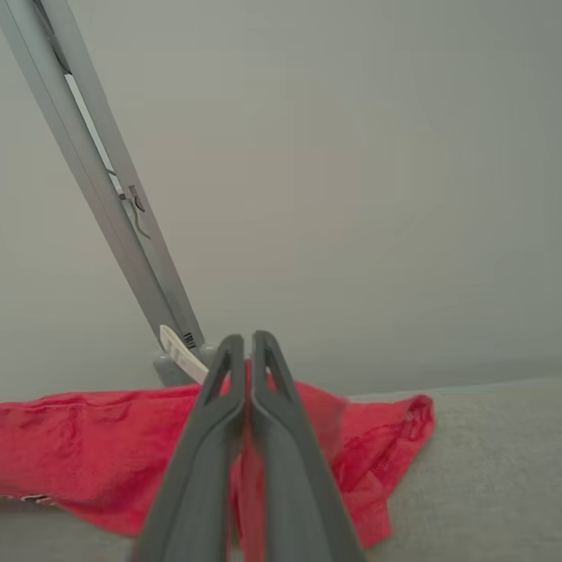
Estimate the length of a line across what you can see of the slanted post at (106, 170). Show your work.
Actual span ≈ 7.4 cm
Opposite edges: (77, 183), (132, 160)
Apparent span = √((132 − 77)² + (183 − 160)²) = 60 px
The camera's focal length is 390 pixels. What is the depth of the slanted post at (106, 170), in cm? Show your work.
Distance from the camera = focal length × actual span / apparent span = 390 × 7.4 / 60 = 48.1 cm
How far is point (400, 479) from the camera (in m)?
0.21
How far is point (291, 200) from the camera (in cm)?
44.1
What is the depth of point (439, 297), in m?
0.47
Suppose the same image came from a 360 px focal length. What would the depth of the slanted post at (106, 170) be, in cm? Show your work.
Distance from the camera = focal length × actual span / apparent span = 360 × 7.4 / 60 = 44.4 cm
